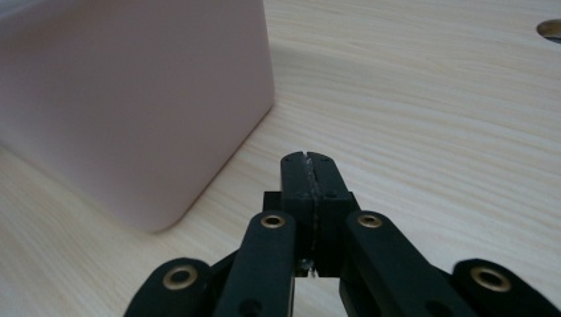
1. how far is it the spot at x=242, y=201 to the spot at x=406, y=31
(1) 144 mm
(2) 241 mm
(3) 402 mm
2
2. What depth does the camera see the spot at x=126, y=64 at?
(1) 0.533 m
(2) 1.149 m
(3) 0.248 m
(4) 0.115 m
4
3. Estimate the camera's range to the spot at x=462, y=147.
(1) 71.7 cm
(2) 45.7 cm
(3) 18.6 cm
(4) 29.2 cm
3
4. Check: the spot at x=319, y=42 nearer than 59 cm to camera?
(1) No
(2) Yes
2
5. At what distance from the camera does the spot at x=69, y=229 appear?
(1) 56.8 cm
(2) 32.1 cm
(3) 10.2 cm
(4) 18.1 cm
4
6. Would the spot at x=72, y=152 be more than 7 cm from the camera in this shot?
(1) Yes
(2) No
1
